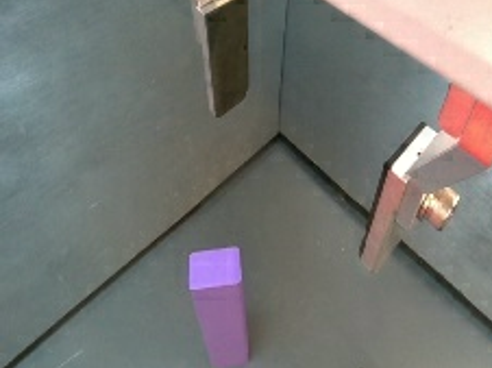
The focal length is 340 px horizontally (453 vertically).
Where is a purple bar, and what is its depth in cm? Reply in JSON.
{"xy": [216, 275], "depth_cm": 21.2}
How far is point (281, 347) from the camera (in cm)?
29.7
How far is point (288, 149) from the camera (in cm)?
41.2
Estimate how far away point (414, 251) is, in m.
0.343
